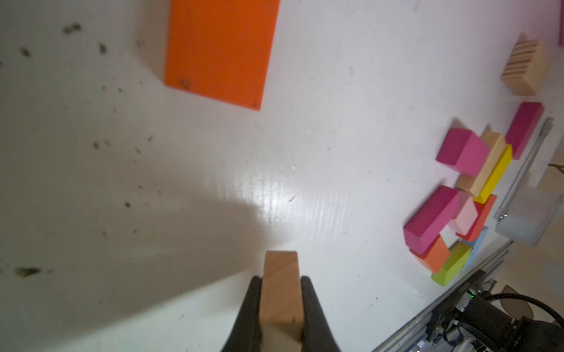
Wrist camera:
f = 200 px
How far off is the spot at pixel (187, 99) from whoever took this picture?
6.8 centimeters
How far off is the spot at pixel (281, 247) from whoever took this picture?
11.2 centimeters
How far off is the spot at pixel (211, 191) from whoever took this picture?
8.1 centimeters
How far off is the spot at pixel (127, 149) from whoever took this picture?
6.5 centimeters
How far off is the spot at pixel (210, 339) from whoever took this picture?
10.5 centimeters
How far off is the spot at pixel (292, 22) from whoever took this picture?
7.7 centimeters
